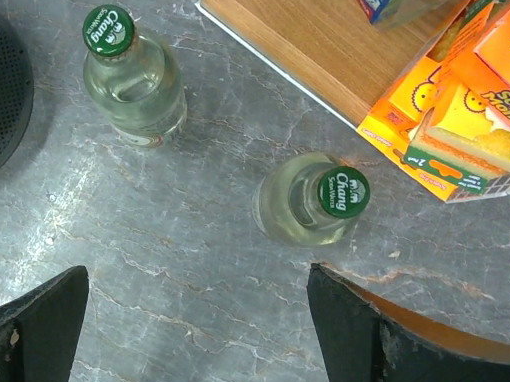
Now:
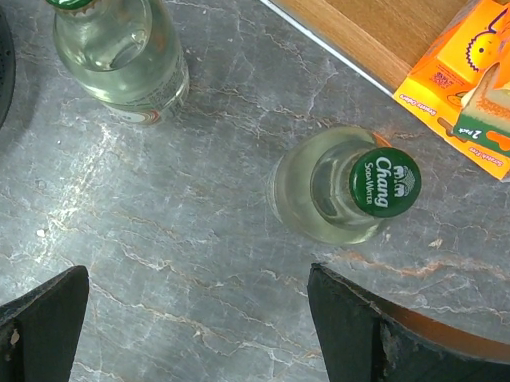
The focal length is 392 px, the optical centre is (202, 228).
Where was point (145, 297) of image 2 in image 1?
[142, 300]
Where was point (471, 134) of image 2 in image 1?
[417, 162]
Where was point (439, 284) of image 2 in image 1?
[398, 290]
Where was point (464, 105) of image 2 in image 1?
[411, 138]
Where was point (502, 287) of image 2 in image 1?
[450, 293]
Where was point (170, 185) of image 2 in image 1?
[167, 200]
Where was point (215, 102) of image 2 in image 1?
[208, 130]
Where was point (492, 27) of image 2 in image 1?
[431, 79]
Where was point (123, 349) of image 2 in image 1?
[121, 348]
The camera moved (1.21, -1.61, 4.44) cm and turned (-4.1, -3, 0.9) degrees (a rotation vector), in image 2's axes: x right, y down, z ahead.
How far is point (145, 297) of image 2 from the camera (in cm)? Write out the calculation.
In image 1: (142, 300)
Lens distortion: small
With the camera's turn undone = (142, 300) rotated by (4.1, 3, -0.9) degrees = (164, 272)
Shift in y = 272 − 297 = -25 px
Pixels from centre = 272 − 228 = 44 px
Depth = (focal length × move down − pixels from centre × move ahead) ÷ shift = (392 × (-1.61) − 44 × 4.44) ÷ (-25) = (-631.12 − 195.36) ÷ (-25) = -826.48 ÷ (-25) = 33.1 cm
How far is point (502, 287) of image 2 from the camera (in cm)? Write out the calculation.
In image 1: (450, 293)
Lens distortion: small
With the camera's turn undone = (450, 293) rotated by (4.1, 3, -0.9) degrees = (478, 262)
Shift in y = 262 − 287 = -25 px
Pixels from centre = 262 − 228 = 34 px
Depth = (focal length × move down − pixels from centre × move ahead) ÷ shift = (392 × (-1.61) − 34 × 4.44) ÷ (-25) = (-631.12 − 150.96) ÷ (-25) = -782.08 ÷ (-25) = 31.3 cm
